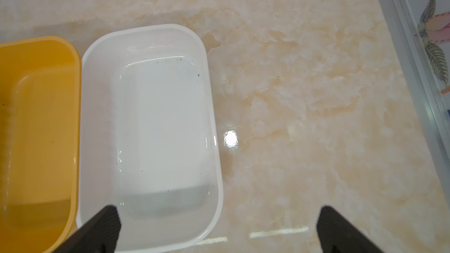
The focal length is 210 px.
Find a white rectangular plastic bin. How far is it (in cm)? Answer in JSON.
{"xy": [150, 166], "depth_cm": 29.9}
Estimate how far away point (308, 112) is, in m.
0.311
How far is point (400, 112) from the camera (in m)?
0.307
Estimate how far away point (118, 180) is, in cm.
29.5
